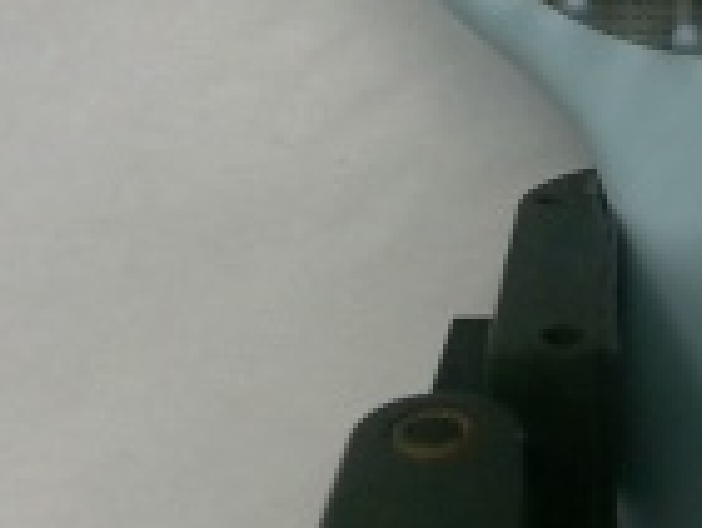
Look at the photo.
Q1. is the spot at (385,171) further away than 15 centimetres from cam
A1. No

